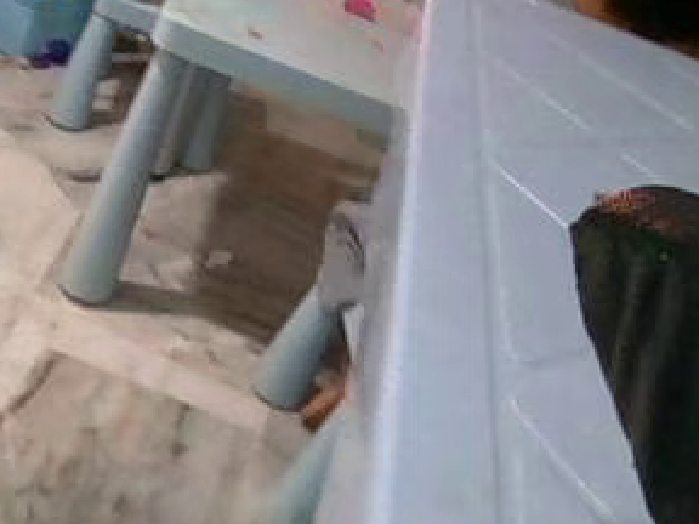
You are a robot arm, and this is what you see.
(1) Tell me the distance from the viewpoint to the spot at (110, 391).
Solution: about 127 centimeters
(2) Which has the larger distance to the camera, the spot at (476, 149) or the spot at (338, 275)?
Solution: the spot at (338, 275)
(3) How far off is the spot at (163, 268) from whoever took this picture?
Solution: about 153 centimeters
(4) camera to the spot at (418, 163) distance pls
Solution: about 40 centimeters
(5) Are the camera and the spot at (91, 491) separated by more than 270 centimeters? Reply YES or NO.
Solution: NO
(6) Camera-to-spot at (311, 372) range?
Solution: about 134 centimeters
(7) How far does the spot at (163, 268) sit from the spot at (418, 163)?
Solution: about 117 centimeters
